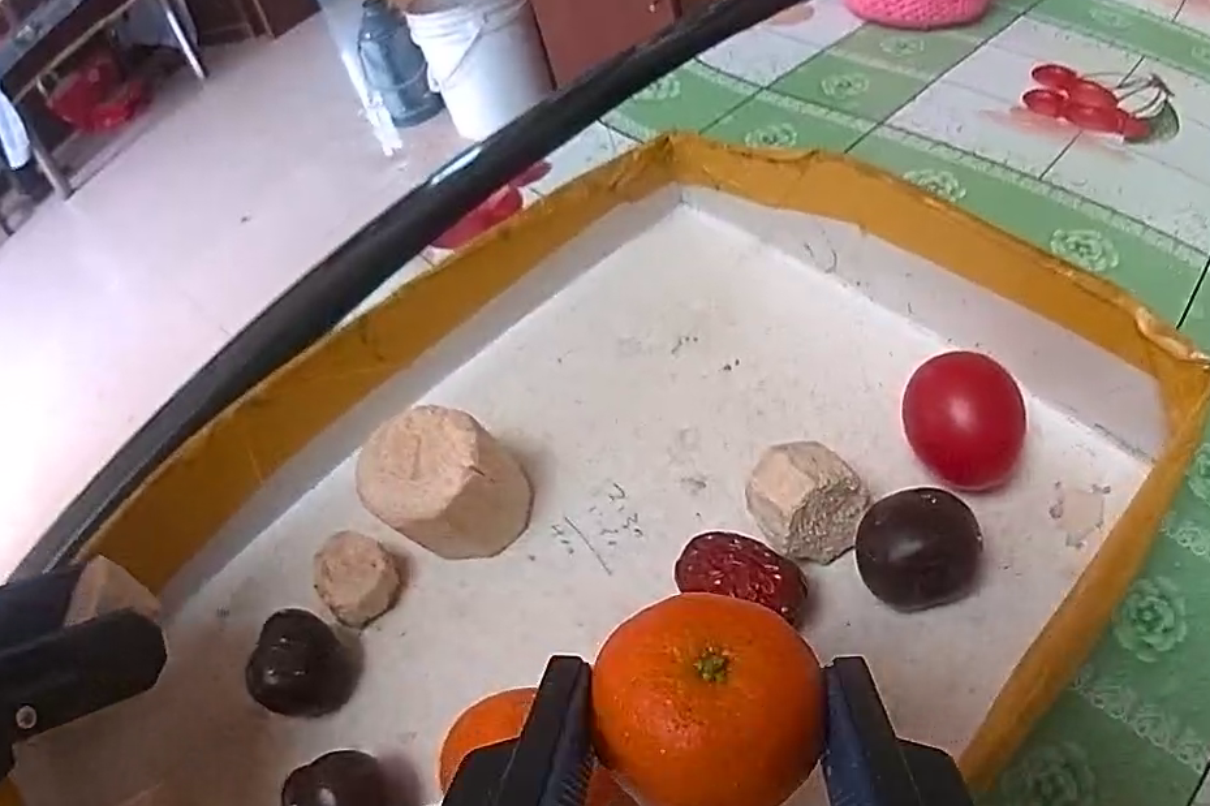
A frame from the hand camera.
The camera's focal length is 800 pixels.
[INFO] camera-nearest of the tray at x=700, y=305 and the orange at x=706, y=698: orange
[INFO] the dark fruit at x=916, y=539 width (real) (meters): 0.026
